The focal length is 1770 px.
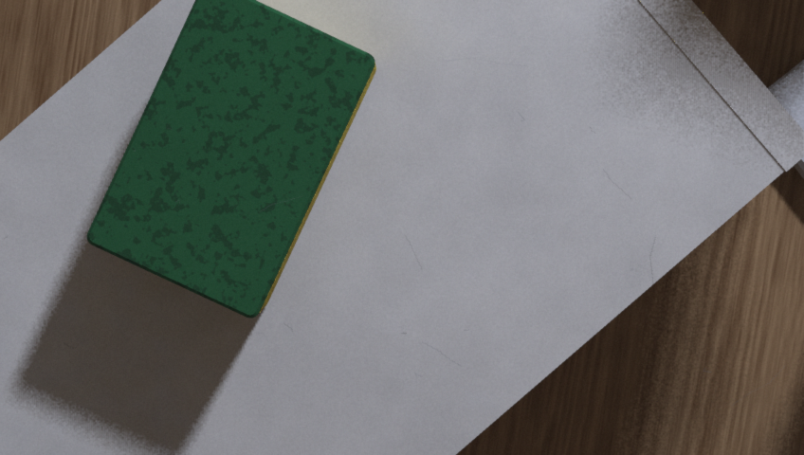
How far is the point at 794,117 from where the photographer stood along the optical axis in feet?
2.419

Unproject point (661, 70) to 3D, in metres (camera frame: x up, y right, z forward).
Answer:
(0.050, 0.082, 0.562)

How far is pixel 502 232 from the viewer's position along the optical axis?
0.564m

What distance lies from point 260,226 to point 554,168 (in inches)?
3.95

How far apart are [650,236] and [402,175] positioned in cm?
8.2

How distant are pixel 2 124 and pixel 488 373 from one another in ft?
0.936

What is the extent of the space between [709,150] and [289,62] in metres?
0.139

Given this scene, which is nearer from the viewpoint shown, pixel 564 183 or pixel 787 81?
pixel 564 183

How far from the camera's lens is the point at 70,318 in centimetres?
56.4

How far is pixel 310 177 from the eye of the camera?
0.524 metres

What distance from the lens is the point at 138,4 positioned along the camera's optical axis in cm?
74.9

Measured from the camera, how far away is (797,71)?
73.7cm

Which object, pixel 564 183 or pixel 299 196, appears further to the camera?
pixel 564 183

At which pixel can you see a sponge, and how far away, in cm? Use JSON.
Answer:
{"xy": [232, 152], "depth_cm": 52.3}

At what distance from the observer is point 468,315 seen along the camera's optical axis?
56.5 cm

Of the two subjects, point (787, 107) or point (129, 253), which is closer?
point (129, 253)

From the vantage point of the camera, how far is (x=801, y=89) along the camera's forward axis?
0.737 metres

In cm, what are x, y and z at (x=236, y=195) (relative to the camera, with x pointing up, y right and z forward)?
(0.9, -4.9, 52.4)
